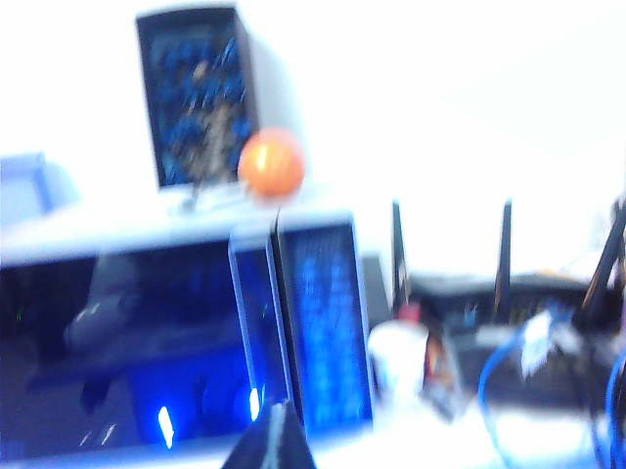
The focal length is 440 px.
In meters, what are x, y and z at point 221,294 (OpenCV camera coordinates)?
(-0.099, 0.063, 0.452)

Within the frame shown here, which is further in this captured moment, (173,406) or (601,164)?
(601,164)

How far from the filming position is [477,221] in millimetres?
881

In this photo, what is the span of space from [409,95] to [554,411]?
22.28 inches

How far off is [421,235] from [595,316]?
33.9 centimetres

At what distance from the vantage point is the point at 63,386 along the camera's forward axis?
0.478 meters

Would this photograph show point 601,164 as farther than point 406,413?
Yes

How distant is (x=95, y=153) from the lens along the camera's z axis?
104.1 centimetres

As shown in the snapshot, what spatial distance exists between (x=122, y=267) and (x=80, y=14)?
0.795 meters

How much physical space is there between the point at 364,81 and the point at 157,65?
429mm

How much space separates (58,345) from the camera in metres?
0.467

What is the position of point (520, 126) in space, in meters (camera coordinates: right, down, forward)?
(0.379, -0.200, 0.838)

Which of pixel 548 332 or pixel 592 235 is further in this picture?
pixel 592 235

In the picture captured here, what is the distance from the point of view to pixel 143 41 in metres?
0.893

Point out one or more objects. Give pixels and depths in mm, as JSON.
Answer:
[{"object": "orange", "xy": [271, 162], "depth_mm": 488}]

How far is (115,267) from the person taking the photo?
0.447 metres

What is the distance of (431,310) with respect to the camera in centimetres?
64.6

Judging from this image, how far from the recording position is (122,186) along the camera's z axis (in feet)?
3.467
